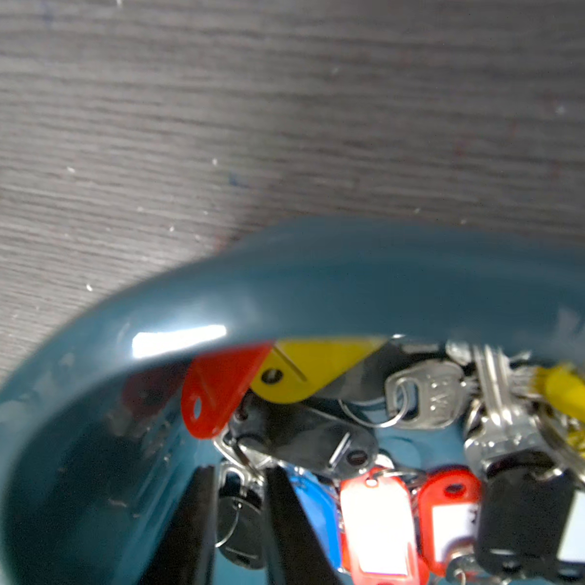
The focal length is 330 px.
Looking at this image, which object is farther from the gripper's fingertips: the yellow key at 303,364 or the red tag at 387,561?

the red tag

Checking alignment: is the red-tagged key at 449,494 over 4 cm off the gripper's pointing line? Write 1 for yes and 0 for no.

1

